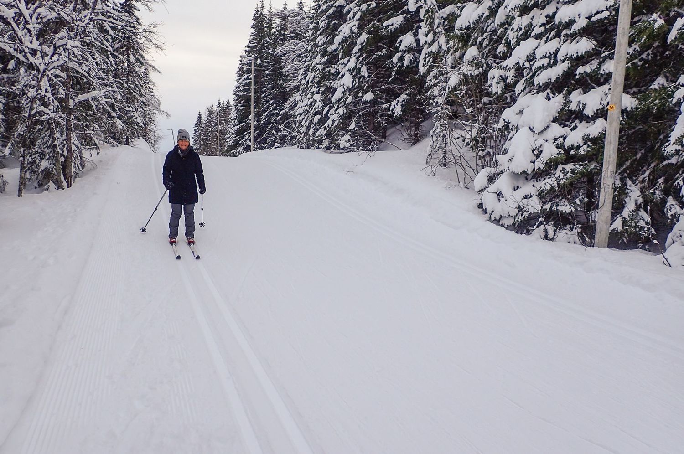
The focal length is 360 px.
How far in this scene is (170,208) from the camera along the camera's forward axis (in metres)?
9.16

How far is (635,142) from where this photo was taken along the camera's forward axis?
646 centimetres

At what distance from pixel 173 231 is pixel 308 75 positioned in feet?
55.9

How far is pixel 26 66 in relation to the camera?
10.3 m

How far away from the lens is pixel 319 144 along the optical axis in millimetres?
19172

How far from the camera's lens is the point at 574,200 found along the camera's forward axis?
22.2 feet

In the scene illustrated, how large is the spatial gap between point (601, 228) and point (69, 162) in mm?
14292

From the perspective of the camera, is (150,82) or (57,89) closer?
(57,89)

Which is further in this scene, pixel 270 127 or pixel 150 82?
pixel 270 127

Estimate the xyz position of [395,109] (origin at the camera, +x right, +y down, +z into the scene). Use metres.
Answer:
(2.11, -4.62, 14.20)

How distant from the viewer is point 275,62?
104 feet

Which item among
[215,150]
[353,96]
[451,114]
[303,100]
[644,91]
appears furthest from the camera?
[215,150]

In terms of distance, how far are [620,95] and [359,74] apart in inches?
439

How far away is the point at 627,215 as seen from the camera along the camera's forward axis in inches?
237

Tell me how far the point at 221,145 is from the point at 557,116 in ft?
188

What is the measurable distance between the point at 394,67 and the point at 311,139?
7.08 m

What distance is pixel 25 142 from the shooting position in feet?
34.9

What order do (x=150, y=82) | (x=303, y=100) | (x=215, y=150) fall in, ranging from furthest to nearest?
(x=215, y=150) → (x=150, y=82) → (x=303, y=100)

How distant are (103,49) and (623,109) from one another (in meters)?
16.0

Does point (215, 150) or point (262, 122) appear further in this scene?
point (215, 150)

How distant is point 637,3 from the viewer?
6.23m

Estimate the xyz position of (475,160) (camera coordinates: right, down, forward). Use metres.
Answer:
(3.98, -1.98, 10.77)

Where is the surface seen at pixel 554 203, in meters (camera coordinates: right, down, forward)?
(3.97, -0.45, 6.75)
